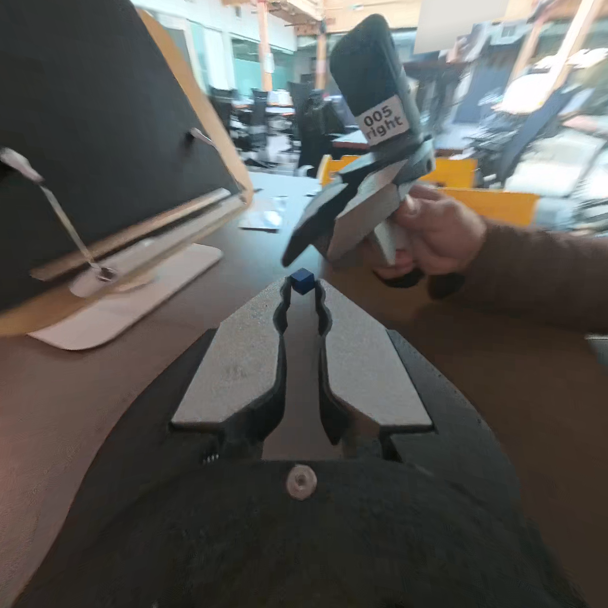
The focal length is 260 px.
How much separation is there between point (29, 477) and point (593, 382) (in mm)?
440

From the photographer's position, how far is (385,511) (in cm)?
4.6

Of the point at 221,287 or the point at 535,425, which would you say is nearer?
the point at 535,425

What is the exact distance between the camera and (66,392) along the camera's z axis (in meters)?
0.211

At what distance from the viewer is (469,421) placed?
6.5cm

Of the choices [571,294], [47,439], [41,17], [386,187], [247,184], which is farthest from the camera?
[247,184]

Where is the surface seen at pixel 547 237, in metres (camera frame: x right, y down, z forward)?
(0.243, -0.066, 0.255)

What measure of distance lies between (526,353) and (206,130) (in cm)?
44.2

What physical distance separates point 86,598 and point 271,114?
4.727m

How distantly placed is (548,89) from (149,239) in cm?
619.9

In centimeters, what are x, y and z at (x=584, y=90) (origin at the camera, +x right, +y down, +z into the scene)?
(416.9, -317.6, 379.3)

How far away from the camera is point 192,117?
0.307 meters

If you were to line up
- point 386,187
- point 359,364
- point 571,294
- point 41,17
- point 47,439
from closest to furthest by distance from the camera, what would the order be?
point 359,364, point 386,187, point 47,439, point 41,17, point 571,294

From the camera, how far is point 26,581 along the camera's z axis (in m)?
0.129

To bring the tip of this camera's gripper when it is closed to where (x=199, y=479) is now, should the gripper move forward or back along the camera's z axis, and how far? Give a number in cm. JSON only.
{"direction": "back", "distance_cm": 10.3}

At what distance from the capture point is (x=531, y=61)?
13.483 feet

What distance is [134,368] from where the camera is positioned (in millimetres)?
231

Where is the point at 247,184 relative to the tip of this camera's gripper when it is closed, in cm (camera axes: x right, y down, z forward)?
(-8.1, -15.6, 21.3)

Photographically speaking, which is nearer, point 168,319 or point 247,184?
point 168,319

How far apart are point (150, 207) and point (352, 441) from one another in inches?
10.38

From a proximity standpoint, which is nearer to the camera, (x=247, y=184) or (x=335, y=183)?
(x=335, y=183)

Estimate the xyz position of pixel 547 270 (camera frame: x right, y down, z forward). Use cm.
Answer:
(24.1, -3.3, 25.3)

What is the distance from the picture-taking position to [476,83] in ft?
14.271

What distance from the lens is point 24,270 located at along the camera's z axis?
162 millimetres

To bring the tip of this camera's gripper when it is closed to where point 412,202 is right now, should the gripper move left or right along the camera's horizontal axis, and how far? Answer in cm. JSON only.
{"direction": "right", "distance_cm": 8.2}

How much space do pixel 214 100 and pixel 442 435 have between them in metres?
2.906

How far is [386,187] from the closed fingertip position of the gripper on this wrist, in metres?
0.076
